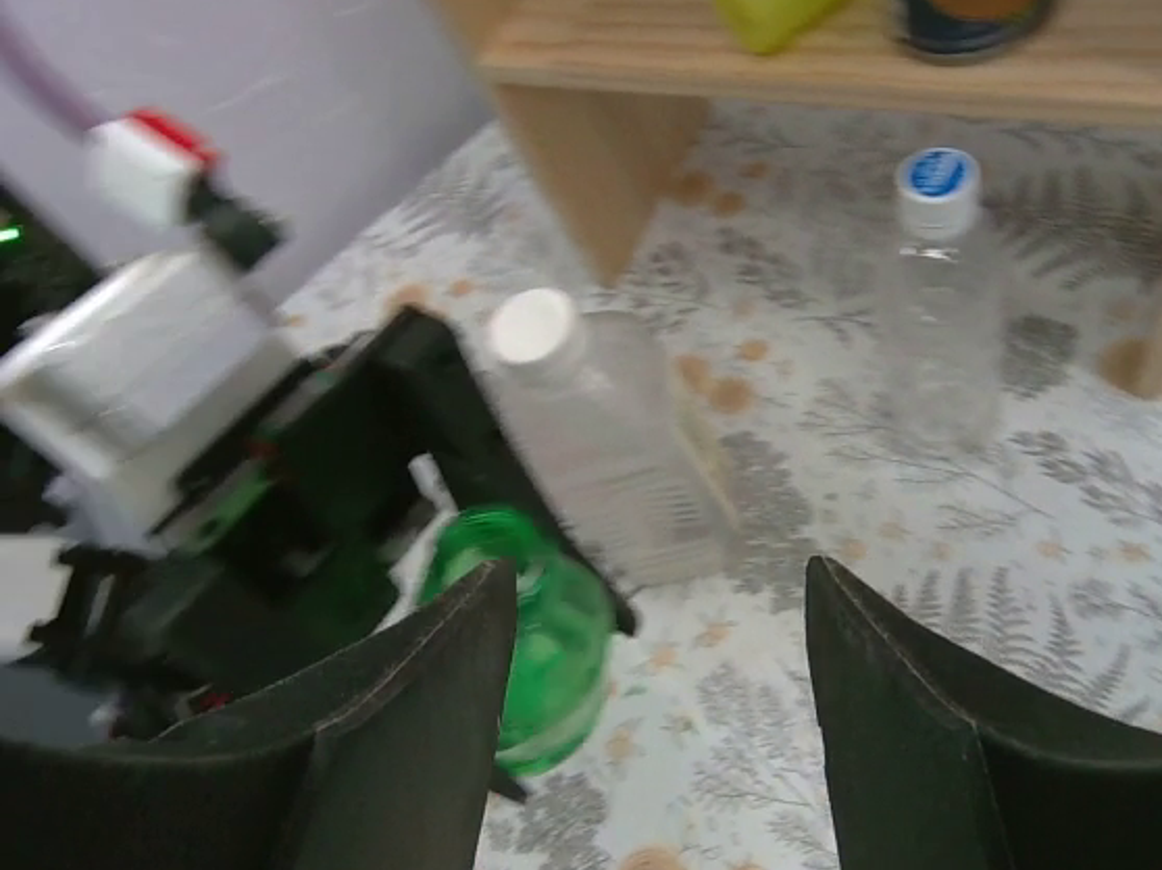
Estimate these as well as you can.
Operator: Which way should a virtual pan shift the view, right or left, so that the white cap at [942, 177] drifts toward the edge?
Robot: left
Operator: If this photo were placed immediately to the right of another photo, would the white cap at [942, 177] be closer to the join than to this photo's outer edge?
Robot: no
